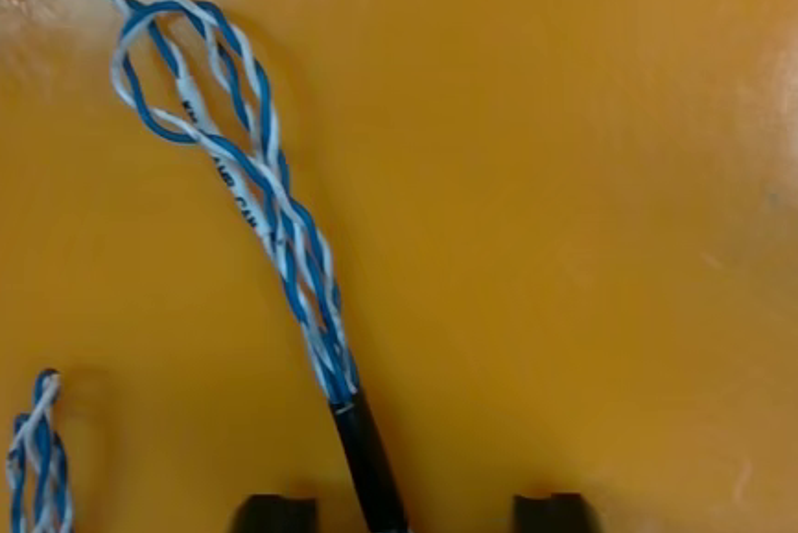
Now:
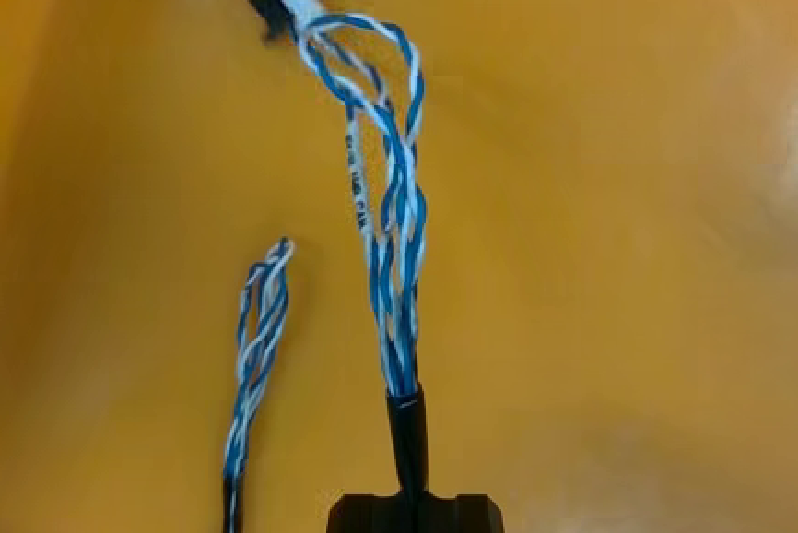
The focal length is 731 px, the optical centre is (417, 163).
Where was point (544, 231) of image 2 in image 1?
[437, 293]
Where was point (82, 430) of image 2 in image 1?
out of view
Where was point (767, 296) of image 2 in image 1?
out of view
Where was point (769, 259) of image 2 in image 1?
[795, 277]
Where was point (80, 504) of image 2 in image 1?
out of view
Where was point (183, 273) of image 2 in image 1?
out of view
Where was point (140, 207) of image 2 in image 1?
out of view
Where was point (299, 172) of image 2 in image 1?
[53, 265]
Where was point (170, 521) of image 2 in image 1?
out of view
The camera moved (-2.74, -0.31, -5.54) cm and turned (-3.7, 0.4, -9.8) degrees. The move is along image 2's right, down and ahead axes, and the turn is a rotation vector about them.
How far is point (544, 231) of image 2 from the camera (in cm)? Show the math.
Same point in image 1: (437, 293)
Lens distortion: small
With the camera's turn undone = (437, 293) rotated by (3.7, -0.4, 9.8) degrees = (414, 246)
Parallax in x = 414 - 544 = -130 px
Pixels from centre = 414 - 417 = -3 px
Depth = (focal length · move right - pixels from centre · move ahead) / parallax = (731 · (-2.74) - (-3) · (-5.54)) / (-130) = (-2002.94 - 16.62) / (-130) = -2019.56 / (-130) = 15.5 cm
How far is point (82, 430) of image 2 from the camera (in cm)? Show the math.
Same point in image 1: out of view, so can't triangulate
Estimated depth ≈ 17.6 cm
